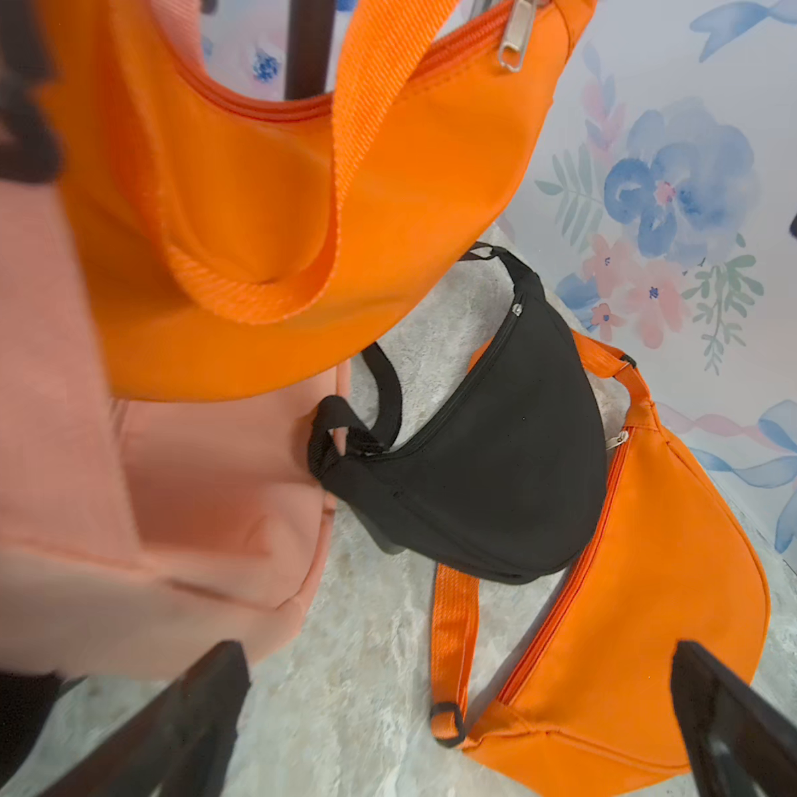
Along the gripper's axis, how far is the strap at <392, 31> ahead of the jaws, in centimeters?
That'd be 9.5 cm.
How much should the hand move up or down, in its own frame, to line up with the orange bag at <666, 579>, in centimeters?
Go 20.2 cm down.
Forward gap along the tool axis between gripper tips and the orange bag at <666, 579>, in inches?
8.3 in more.
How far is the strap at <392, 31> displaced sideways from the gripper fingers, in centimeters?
Looks like 1.9 cm left.
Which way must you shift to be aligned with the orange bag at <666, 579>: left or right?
Hmm, right.
